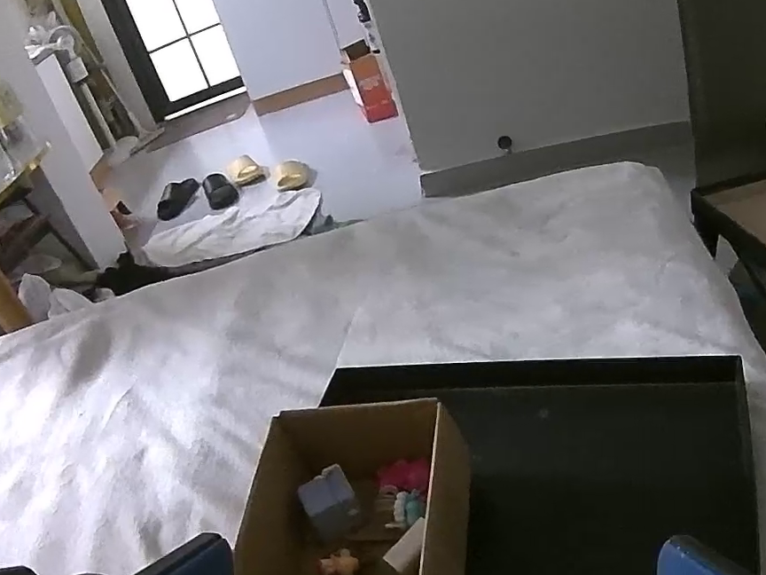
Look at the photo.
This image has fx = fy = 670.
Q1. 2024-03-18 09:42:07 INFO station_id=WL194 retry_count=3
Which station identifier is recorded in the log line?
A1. The recorded station identifier is WL194.

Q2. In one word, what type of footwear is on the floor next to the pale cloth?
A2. Slippers

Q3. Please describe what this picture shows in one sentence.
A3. The picture shows an indoor room in which an open box of small objects and a shallow black tray rest on a large white-covered surface, with slippers on the floor beyond.

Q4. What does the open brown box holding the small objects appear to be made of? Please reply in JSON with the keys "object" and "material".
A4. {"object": "open brown box", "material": "cardboard"}

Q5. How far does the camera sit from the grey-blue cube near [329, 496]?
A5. approximately 0.497 meters

